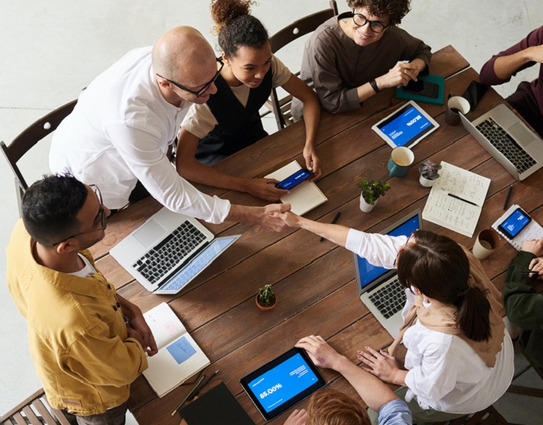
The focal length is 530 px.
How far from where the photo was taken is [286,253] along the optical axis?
2.27 metres

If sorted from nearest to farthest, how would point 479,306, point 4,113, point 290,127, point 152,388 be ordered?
1. point 479,306
2. point 152,388
3. point 290,127
4. point 4,113

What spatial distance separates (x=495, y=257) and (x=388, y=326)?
1.94ft

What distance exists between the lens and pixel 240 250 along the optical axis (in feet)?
7.50

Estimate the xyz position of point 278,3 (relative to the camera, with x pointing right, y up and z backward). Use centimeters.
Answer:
(5, 166, -420)

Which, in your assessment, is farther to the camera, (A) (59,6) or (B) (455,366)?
(A) (59,6)

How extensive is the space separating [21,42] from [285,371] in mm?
3298

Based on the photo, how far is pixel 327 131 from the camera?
259 cm

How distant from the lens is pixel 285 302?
7.11 feet

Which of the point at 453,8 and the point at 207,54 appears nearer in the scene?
the point at 207,54

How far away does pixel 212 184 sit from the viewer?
2.38m

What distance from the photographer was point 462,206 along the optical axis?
2.38m

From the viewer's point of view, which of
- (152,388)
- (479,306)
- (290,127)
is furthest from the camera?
(290,127)

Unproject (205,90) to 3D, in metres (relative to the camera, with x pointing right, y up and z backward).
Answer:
(-0.25, 0.47, -2.02)

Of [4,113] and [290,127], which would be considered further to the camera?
[4,113]

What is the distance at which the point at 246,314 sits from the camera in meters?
2.14

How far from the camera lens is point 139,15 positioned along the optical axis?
4077 millimetres

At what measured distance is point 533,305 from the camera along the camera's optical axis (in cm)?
207

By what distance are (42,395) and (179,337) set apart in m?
0.69

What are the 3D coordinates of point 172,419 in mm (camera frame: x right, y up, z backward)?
(-365, -761, -1941)

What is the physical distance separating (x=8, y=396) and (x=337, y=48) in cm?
254

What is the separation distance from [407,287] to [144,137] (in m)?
1.12

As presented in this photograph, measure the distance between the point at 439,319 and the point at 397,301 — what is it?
16.9 inches
